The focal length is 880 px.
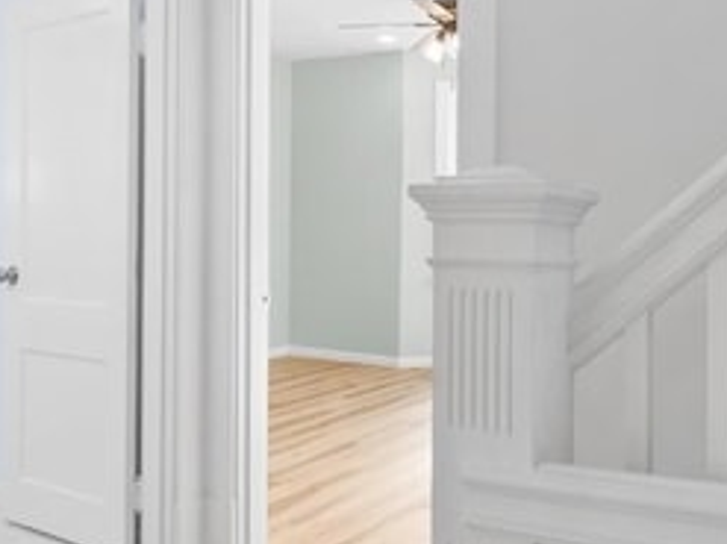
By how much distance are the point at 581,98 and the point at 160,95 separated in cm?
130

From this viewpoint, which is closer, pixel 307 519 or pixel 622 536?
pixel 622 536

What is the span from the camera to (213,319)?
2811mm

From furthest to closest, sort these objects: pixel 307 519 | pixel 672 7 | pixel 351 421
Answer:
1. pixel 351 421
2. pixel 307 519
3. pixel 672 7

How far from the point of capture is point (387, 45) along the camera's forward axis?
6763 mm

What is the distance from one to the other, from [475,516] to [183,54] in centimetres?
204

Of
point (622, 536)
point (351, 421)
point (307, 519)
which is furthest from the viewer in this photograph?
point (351, 421)

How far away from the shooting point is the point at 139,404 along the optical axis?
2853 mm

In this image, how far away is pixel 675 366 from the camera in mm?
2048

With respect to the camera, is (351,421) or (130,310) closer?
(130,310)

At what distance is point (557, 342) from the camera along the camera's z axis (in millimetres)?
1032

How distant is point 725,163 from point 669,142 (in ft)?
3.85

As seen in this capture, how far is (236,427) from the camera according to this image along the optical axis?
2819 mm

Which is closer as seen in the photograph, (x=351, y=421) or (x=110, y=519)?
(x=110, y=519)

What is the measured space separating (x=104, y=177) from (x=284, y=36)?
3.85 metres

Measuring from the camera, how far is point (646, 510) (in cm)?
95

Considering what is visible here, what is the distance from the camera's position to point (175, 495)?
279 cm

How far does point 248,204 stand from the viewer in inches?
110

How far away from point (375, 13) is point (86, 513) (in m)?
3.88

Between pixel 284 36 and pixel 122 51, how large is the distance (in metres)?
3.79

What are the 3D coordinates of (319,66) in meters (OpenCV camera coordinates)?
(-0.36, -1.74, 7.38)

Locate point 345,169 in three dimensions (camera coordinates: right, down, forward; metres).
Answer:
(-0.13, -0.87, 7.32)

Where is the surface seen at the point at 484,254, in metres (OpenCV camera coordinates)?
(0.14, -0.02, 1.02)
